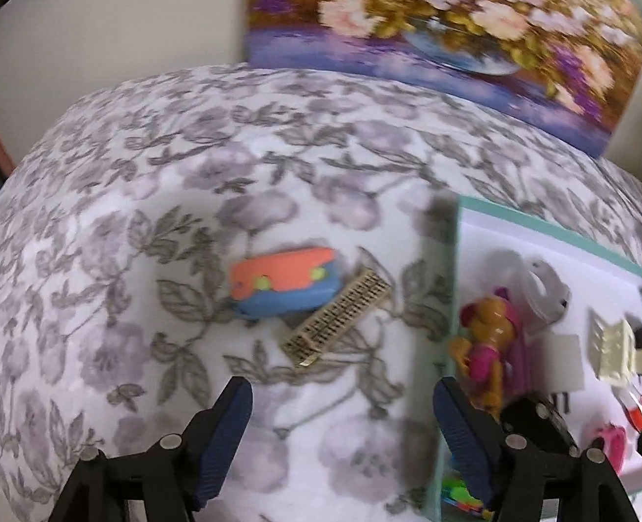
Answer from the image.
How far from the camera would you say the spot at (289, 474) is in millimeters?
Estimated at 148 mm.
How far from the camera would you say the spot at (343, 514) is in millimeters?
Estimated at 133 mm.
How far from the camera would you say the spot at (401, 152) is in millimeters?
Estimated at 287 mm.
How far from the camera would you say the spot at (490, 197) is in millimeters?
Estimated at 260 mm.
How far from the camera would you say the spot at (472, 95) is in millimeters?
Estimated at 357 mm.
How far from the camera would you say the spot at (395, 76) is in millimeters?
Estimated at 377 mm.
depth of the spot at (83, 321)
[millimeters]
Somewhere near 200 mm.
